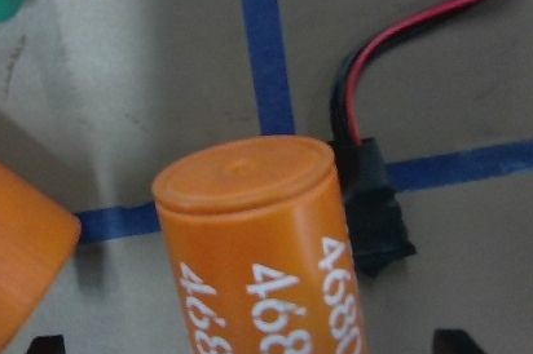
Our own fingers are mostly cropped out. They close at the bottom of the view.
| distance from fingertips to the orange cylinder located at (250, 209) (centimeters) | 5 |
